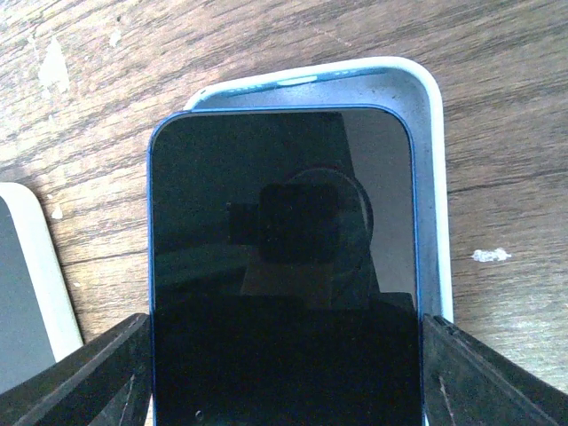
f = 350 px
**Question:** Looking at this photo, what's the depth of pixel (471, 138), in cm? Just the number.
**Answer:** 9.6

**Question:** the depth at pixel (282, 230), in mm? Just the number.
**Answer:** 92

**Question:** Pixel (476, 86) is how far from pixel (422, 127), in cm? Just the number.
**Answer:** 1.8

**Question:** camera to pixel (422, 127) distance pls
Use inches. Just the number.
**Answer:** 3.7

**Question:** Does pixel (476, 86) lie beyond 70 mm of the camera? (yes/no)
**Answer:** yes

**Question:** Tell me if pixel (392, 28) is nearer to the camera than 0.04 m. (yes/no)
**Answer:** no

